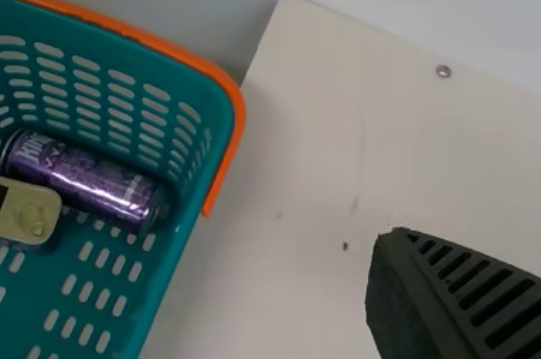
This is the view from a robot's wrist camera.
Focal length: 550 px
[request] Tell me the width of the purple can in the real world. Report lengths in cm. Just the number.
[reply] 5.2
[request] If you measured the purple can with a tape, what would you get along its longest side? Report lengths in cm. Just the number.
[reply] 15.9
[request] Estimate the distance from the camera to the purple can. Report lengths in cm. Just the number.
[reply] 52.2
